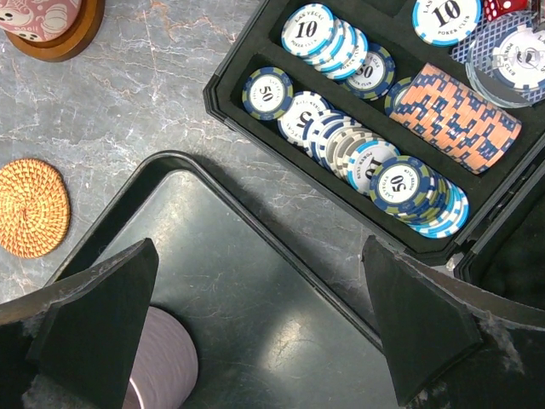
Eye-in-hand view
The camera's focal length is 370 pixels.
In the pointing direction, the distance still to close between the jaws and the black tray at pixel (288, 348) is 25 millimeters.
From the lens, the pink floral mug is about 304 millimeters away.
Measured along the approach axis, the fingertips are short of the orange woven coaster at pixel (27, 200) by 153 millimeters.
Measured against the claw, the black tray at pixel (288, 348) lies right.
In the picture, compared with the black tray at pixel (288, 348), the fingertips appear higher.
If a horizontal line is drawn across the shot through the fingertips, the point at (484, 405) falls below it.
